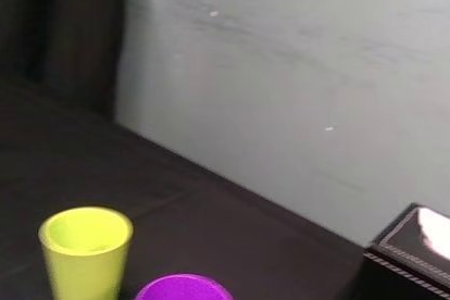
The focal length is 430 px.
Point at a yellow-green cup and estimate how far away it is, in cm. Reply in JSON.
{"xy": [86, 240], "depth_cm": 35.8}
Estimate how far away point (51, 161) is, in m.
0.580
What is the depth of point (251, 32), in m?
0.845
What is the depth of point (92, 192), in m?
0.530
